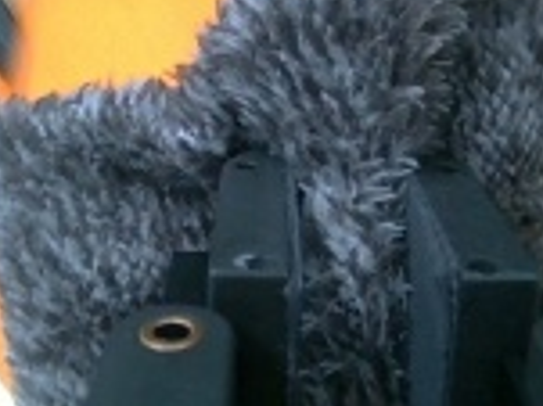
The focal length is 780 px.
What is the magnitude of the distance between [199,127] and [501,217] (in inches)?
1.39

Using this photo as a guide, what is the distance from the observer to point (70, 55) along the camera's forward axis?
14.1 cm

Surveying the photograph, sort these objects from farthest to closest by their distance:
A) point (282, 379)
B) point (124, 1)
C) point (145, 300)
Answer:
point (124, 1), point (145, 300), point (282, 379)

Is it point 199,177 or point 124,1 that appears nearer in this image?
point 199,177

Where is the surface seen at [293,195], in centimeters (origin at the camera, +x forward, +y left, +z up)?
(8.7, -0.2, 0.1)

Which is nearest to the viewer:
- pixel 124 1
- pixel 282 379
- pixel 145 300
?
pixel 282 379

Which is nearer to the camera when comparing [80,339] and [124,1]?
[80,339]

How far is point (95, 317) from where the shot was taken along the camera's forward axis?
9.6cm

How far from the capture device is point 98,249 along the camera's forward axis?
94mm

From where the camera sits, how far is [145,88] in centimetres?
9.2

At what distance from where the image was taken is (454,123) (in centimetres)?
9.5

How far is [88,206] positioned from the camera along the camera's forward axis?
0.306 ft

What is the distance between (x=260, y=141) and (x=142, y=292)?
0.076 ft

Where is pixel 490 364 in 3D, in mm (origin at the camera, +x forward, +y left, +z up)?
(76, -21, -15)

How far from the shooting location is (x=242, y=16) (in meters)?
0.09

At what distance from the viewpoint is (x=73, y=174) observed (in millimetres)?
93

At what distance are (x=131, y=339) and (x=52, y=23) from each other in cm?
9.7

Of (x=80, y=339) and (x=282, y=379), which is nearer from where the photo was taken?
(x=282, y=379)

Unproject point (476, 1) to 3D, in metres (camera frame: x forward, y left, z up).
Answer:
(0.088, -0.023, 0.023)

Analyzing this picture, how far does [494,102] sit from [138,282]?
0.05 m

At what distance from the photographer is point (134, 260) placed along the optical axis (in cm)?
9.4

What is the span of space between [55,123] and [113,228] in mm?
14

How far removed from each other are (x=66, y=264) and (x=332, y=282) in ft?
0.10
